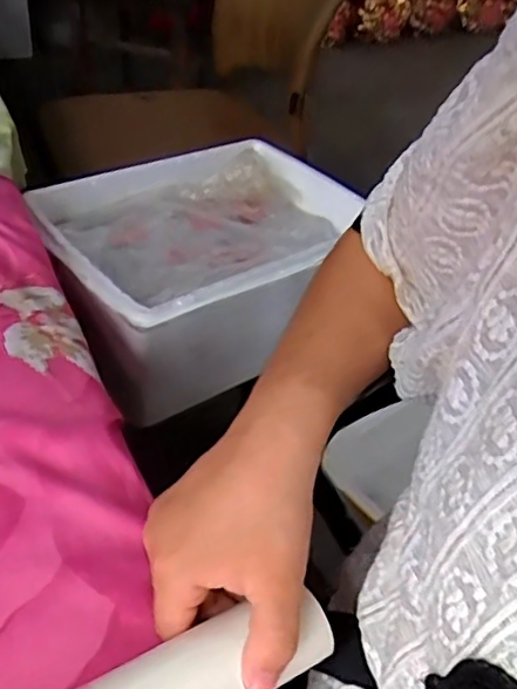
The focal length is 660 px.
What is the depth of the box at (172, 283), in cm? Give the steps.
Opposite edges: (77, 318), (362, 198)
Actual span ≈ 36.1 cm
Apparent span = √((362 - 77)² + (318 - 198)²) = 309 px
Depth = focal length × actual span / apparent span = 660 × 36.1 / 309 = 77.1 cm
